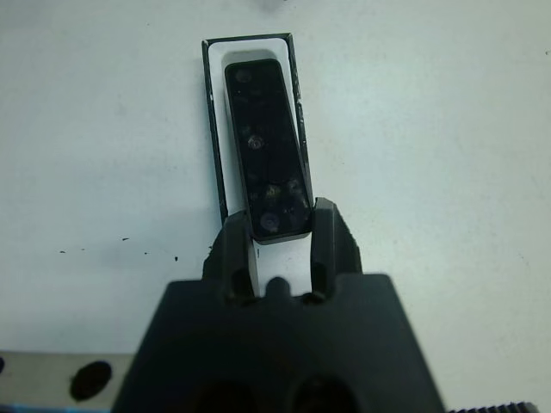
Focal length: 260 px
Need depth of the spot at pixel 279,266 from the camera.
approximately 15.5 centimeters
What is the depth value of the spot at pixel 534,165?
approximately 16.6 centimeters
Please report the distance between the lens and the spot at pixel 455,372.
approximately 15.8 centimeters
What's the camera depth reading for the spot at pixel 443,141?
approximately 16.3 centimeters
